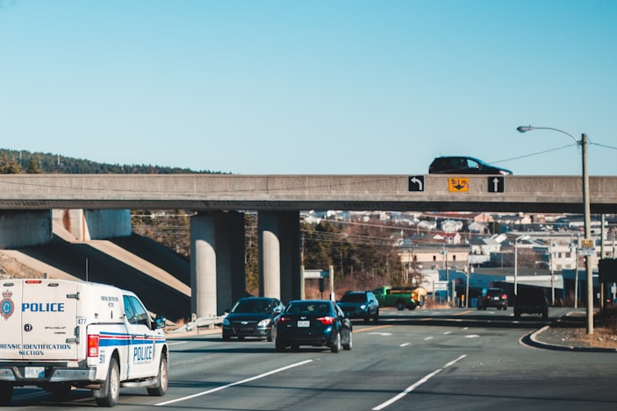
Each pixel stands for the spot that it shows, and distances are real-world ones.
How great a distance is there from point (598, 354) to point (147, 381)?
1955 centimetres

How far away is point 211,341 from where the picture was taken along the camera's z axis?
45.1m

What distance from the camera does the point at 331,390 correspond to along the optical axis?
75.7ft

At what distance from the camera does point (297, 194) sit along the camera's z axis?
62.1 meters

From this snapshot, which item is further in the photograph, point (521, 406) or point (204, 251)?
point (204, 251)

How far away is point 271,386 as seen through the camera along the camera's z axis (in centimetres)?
2395

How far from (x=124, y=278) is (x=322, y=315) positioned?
40.6 metres

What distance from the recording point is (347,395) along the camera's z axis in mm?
21950

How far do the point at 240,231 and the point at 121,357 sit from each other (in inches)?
2031

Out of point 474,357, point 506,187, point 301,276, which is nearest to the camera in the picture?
point 474,357

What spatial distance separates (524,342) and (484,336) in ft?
18.2

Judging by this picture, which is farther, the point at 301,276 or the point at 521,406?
the point at 301,276

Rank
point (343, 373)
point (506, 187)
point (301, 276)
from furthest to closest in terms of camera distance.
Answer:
point (301, 276)
point (506, 187)
point (343, 373)

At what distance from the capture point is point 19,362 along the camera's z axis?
18.1 m

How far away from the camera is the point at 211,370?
28786 mm

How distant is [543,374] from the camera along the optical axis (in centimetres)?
2754

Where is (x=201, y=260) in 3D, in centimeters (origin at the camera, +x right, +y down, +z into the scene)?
(-645, 333, 6572)

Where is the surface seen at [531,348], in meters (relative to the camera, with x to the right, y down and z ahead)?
(8.04, 5.16, 39.58)

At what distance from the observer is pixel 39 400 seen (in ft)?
68.3

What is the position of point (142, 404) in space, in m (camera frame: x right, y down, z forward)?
(-3.04, 3.65, 19.91)

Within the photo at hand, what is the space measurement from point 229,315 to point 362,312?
20.5 meters

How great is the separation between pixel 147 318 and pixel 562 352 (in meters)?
20.0
